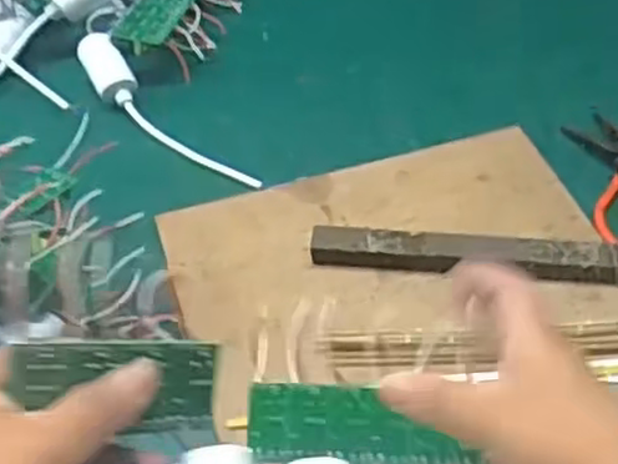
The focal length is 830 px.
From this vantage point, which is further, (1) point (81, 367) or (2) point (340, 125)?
(2) point (340, 125)

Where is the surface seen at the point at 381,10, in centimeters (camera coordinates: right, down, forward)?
(6.3, -18.4, 71.6)

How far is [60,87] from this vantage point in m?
0.649

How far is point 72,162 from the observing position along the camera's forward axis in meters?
0.540

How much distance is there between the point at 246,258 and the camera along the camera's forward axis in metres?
0.534

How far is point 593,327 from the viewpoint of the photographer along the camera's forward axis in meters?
0.464

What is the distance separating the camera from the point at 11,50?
667 mm

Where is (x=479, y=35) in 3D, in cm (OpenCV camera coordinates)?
(13.8, -15.8, 67.5)

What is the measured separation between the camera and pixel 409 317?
18.98 inches

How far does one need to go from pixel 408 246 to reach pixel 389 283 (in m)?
0.026

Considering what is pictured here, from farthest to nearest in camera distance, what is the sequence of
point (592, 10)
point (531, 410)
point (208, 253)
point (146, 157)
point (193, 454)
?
point (592, 10) > point (146, 157) > point (208, 253) > point (193, 454) > point (531, 410)

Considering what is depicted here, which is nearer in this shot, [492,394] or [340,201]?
[492,394]

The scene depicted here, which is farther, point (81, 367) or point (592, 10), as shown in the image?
point (592, 10)

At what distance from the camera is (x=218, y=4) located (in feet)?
2.346

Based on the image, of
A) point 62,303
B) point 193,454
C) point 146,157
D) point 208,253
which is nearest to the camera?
point 193,454

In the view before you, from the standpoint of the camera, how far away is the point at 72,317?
1.567 ft

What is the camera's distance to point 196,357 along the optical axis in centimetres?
35.4

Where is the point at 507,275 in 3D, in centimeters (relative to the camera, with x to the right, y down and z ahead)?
(8.9, 1.9, 36.4)

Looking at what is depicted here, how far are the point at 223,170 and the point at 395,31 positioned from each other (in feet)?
0.671

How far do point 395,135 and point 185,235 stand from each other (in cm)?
17.0

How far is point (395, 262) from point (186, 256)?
0.129 m

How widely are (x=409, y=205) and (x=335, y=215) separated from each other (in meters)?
0.049

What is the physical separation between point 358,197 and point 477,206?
79 millimetres
